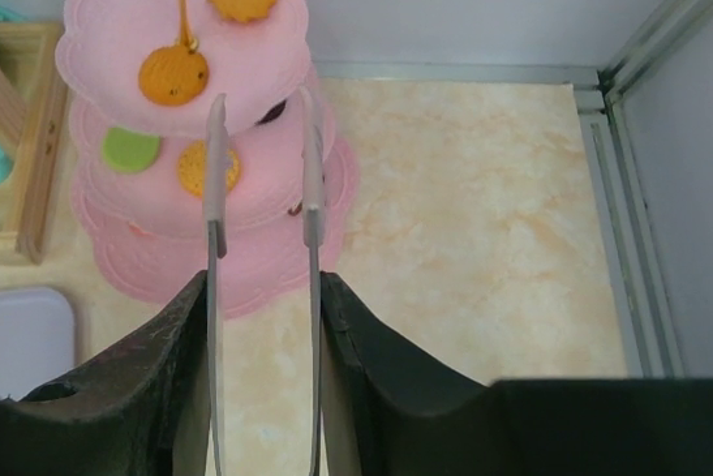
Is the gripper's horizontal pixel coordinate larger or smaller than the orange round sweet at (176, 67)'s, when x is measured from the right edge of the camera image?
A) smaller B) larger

A)

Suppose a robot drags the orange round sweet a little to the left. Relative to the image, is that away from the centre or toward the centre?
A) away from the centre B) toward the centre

A)

